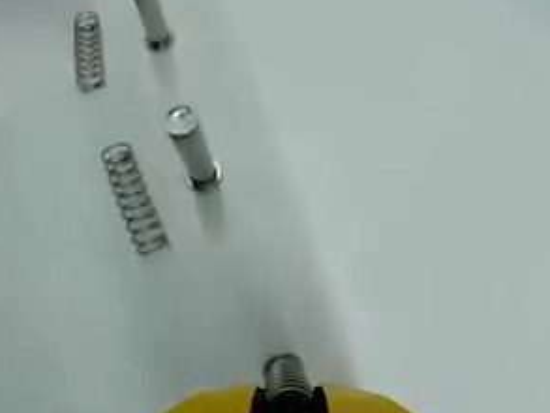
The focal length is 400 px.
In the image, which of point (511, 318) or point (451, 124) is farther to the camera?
point (451, 124)

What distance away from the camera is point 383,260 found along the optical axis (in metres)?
0.174

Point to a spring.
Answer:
[288, 397]

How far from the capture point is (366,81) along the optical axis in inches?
7.87

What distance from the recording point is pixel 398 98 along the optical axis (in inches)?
7.78

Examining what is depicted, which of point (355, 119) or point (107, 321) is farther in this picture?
point (355, 119)

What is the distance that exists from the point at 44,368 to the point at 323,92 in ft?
0.638

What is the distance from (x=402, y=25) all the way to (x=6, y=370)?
0.951 feet

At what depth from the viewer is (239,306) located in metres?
0.166

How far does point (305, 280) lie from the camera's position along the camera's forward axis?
17.0 centimetres

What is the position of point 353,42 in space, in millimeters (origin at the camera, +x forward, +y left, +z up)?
(207, -44, 92)

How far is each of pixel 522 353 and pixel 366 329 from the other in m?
0.087

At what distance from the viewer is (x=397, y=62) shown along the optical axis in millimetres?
205

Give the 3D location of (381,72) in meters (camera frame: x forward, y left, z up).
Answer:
(0.202, -0.058, 0.073)

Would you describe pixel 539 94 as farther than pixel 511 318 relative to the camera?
Yes

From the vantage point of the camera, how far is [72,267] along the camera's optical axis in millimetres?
168

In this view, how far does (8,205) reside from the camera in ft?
0.575

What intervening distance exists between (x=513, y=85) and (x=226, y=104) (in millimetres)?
174
